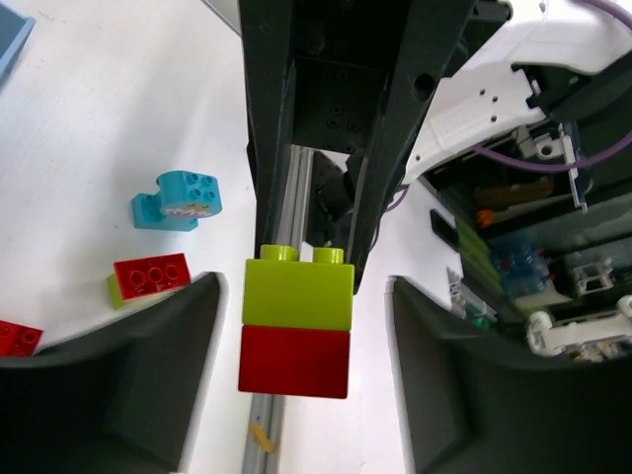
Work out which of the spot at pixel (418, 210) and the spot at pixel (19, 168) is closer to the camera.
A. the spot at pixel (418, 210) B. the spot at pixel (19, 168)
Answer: B
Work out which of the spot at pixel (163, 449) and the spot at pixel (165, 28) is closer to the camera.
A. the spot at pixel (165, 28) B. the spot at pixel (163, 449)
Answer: B
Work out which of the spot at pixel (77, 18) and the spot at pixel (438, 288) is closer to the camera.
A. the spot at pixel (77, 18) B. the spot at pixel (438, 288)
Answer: A
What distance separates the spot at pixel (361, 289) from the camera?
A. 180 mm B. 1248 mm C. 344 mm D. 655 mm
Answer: D
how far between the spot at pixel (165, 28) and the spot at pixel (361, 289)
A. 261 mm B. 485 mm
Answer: B
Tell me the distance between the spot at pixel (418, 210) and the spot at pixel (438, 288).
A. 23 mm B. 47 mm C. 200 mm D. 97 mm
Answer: C
